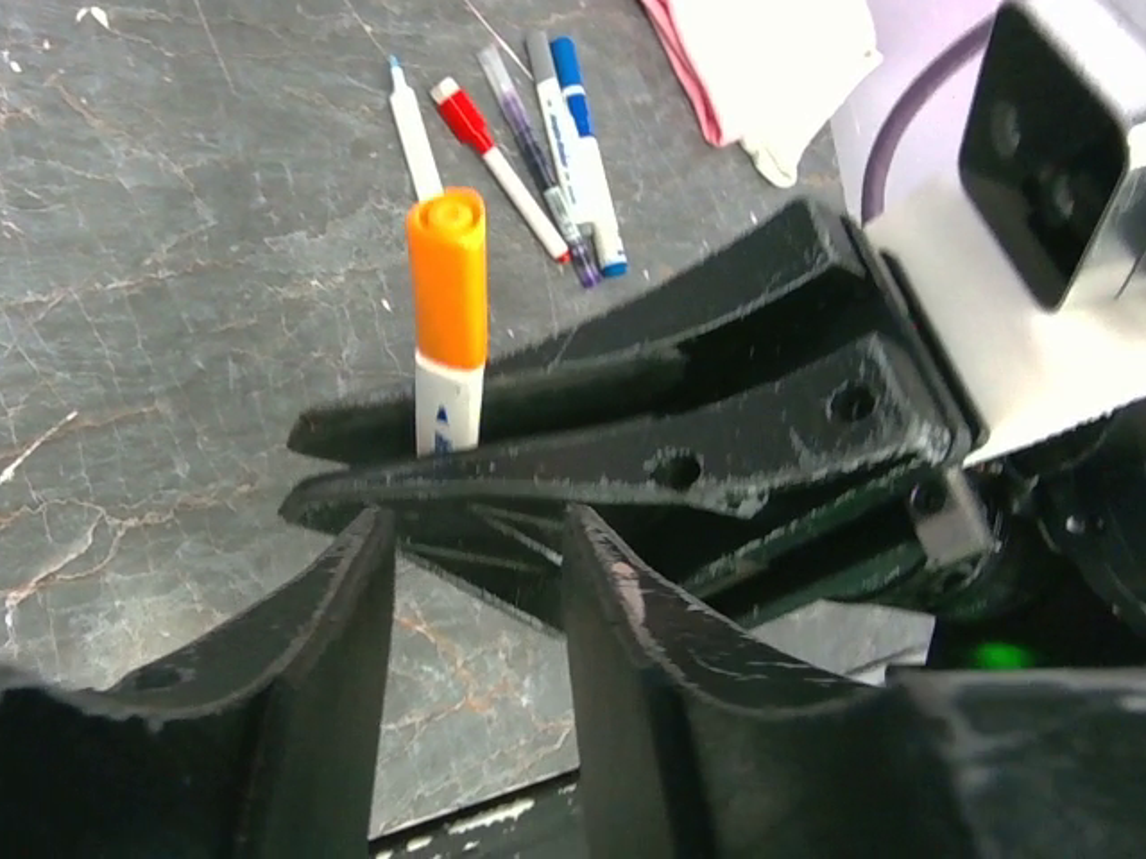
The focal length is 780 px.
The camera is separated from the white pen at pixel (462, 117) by 39 cm.
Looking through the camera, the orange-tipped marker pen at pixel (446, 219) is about 11 cm away.
